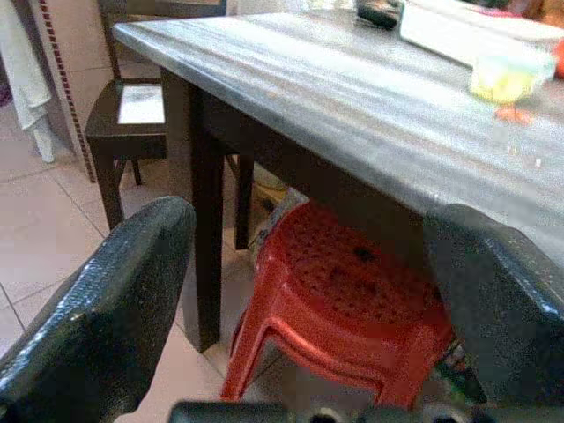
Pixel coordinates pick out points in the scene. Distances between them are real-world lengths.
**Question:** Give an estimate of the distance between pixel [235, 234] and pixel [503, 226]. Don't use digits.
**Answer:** one hundred six centimetres

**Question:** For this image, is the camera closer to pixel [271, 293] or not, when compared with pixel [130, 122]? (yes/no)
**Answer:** yes

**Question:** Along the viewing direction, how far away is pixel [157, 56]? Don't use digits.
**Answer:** thirty-eight centimetres

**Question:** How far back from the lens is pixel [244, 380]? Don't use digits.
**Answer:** sixty-five centimetres

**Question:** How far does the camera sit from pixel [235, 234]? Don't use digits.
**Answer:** one hundred twelve centimetres

